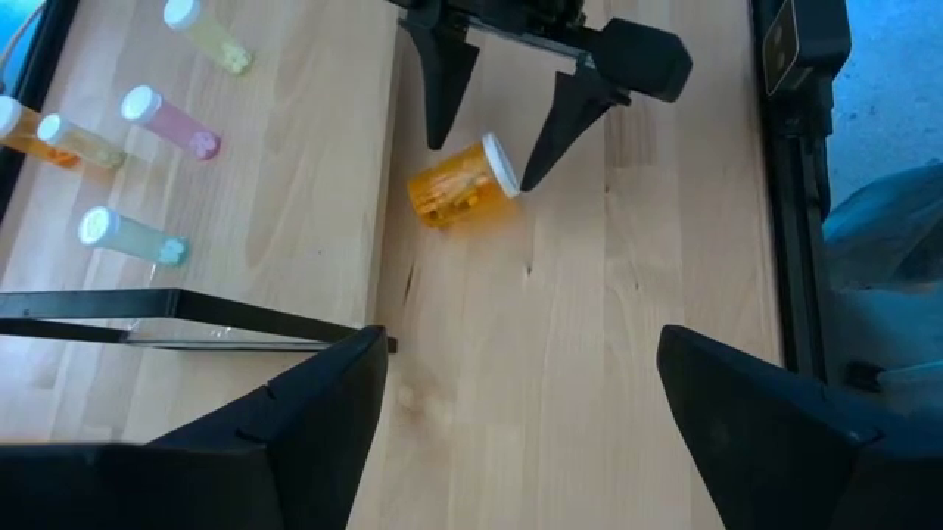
For this image, determine the depth of the yellowish pill bottle @ x=469, y=183.
A) 61.8 cm
B) 31.4 cm
B) 31.4 cm

What is the lateral distance, with direction, from the gripper tips to the yellowish pill bottle @ x=469, y=183 (cm)?
Left: 1.5 cm

What does the arm have to do, in the gripper's frame, to bring its fingertips to the pink bottle @ x=149, y=111?
A) left: 23.4 cm, up: 4.7 cm, forward: 24.3 cm
B) right: 23.4 cm, down: 4.7 cm, forward: 24.3 cm
C) left: 23.4 cm, down: 4.7 cm, forward: 24.3 cm
D) right: 23.4 cm, up: 4.7 cm, forward: 24.3 cm
A) left: 23.4 cm, up: 4.7 cm, forward: 24.3 cm

